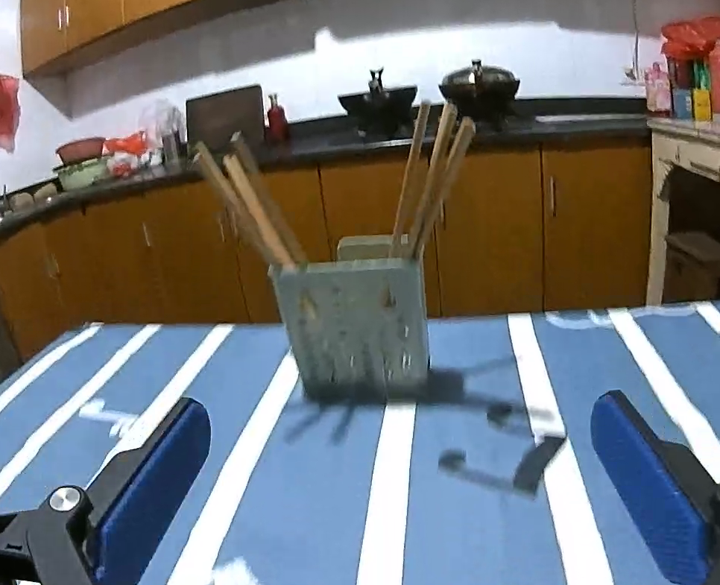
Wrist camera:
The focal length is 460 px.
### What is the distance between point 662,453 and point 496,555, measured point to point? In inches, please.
8.7

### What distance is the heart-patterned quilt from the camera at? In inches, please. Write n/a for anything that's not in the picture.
n/a

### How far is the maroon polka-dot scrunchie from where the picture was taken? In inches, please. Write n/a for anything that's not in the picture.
n/a

